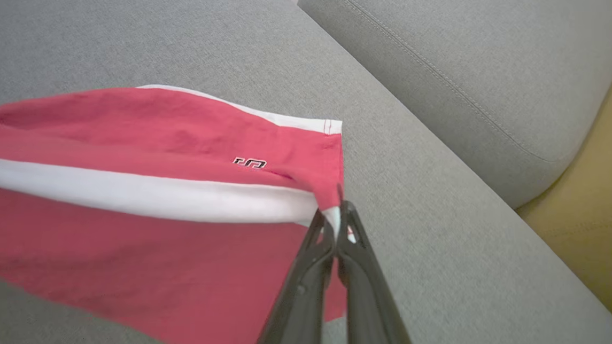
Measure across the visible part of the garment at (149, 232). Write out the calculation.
Physical size ~ 19.4 cm
Edges: (130, 326), (179, 88)
Apparent size = sqrt((179 - 130)**2 + (326 - 88)**2) = 243 px
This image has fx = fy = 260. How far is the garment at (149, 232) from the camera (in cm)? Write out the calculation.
Depth = focal length * physical size / apparent size = 260 * 19.4 / 243 = 20.8 cm
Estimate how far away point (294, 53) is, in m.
0.312
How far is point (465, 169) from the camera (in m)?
0.320
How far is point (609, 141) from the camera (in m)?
0.400
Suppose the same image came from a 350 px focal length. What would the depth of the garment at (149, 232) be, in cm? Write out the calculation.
Depth = focal length * physical size / apparent size = 350 * 19.4 / 243 = 27.9 cm
